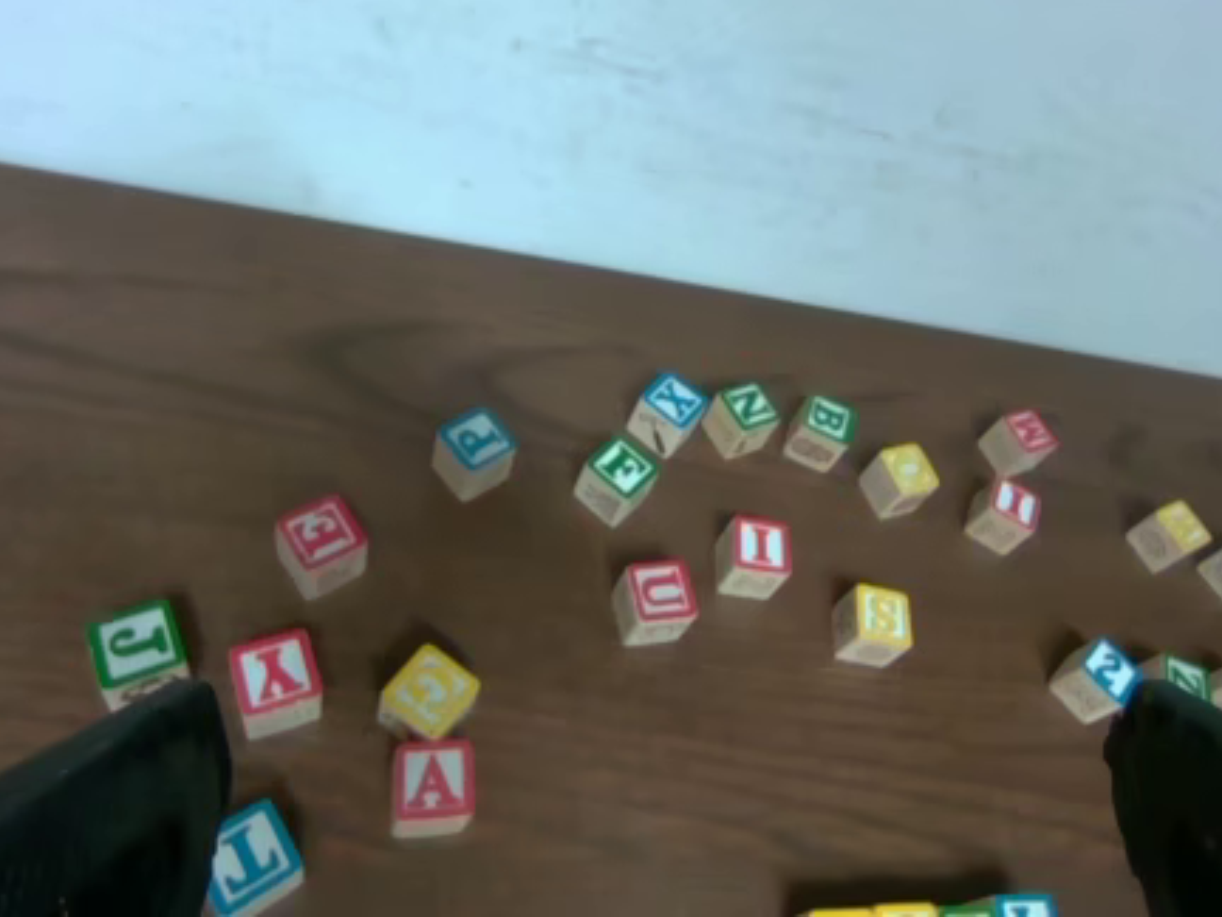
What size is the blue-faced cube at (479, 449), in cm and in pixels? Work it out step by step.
True size ≈ 4.2 cm
Edges: (437, 474), (508, 433)
Size in the image = √((508 - 437)² + (474 - 433)²) = 82 px
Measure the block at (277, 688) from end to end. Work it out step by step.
True size ≈ 3.7 cm
Edges: (264, 641), (289, 728)
Size in the image = √((289 - 264)² + (728 - 641)²) = 91 px
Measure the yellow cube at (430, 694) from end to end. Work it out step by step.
True size ≈ 3.6 cm
Edges: (396, 733), (456, 666)
Size in the image = √((456 - 396)² + (733 - 666)²) = 90 px
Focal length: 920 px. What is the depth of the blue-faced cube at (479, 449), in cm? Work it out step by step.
Depth = focal length × true size / size in the image = 920 × 4.2 / 82 = 47.1 cm
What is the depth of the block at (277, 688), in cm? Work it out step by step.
Depth = focal length × true size / size in the image = 920 × 3.7 / 91 = 37.4 cm
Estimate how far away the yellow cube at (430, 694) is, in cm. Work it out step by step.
Depth = focal length × true size / size in the image = 920 × 3.6 / 90 = 36.8 cm
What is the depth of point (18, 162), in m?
0.51
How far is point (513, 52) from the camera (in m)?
0.47
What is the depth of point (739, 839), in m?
0.41
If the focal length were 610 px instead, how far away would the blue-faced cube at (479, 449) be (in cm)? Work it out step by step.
Depth = focal length × true size / size in the image = 610 × 4.2 / 82 = 31.2 cm
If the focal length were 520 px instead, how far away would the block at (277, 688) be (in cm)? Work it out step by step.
Depth = focal length × true size / size in the image = 520 × 3.7 / 91 = 21.1 cm
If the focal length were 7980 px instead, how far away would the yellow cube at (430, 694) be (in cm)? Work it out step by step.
Depth = focal length × true size / size in the image = 7980 × 3.6 / 90 = 319.2 cm
